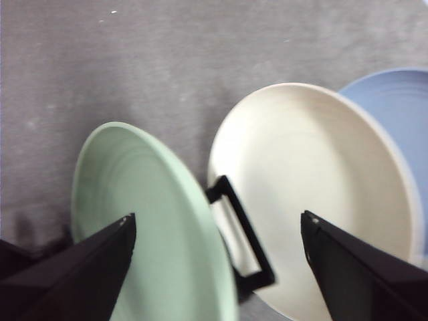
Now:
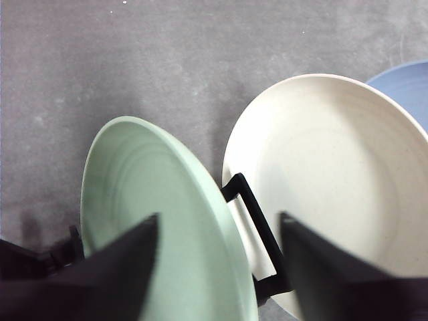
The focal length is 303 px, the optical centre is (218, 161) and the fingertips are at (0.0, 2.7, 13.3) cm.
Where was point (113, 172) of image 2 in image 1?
[103, 174]
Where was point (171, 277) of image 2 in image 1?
[160, 271]
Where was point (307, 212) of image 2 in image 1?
[288, 211]
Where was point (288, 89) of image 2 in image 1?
[266, 96]
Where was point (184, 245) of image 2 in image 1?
[170, 241]
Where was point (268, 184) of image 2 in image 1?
[252, 184]
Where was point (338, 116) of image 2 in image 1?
[312, 122]
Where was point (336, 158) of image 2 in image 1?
[313, 160]
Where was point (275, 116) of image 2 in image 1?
[255, 122]
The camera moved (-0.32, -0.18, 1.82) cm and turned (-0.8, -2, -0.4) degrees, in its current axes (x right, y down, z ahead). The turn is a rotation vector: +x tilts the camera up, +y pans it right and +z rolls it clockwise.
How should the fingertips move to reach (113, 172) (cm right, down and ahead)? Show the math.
Same point in image 1: (103, 174)
Lens distortion: small
With the camera's turn undone = (103, 174) rotated by (0.8, 2, 0.4) degrees = (115, 169)
Shift in y = 169 - 172 = -3 px, too small to triangulate
Depth by eye ≈ 23.1 cm
Right of the camera = (x - centre x) × depth / focal length = (113 - 218) × 23.1 / 303 = -8.0 cm
Down from the camera = (y - centre y) × depth / focal length = (172 - 161) × 23.1 / 303 = 0.8 cm
From the fingertips = (right, down, depth) - fingertips = (-8.0, 0.8, 23.1) - (0.0, 2.7, 13.3) = (-8.0, -1.9, 9.8) cm
If I closed now, would that point be between the fingertips? no
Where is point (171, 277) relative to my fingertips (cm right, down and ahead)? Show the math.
Same point in image 1: (160, 271)
Lens distortion: small
With the camera's turn undone = (160, 271) rotated by (0.8, 2, 0.4) degrees = (170, 265)
Shift in y = 265 - 277 = -12 px
Pixels from centre = 265 - 161 = 104 px
Depth = (focal length × move down - pixels from centre × move ahead) / shift = (303 × (-0.18) - 104 × 1.82) / (-12) = (-54.54 - 189.28) / (-12) = -243.82 / (-12) = 20.3 cm
Right of the camera = (x - centre x) × depth / focal length = (171 - 218) × 20.3 / 303 = -3.1 cm
Down from the camera = (y - centre y) × depth / focal length = (277 - 161) × 20.3 / 303 = 7.8 cm
From the fingertips = (right, down, depth) - fingertips = (-3.1, 7.8, 20.3) - (0.0, 2.7, 13.3) = (-3.1, 5.1, 7.0) cm
If I closed now, would that point be between the fingertips? no
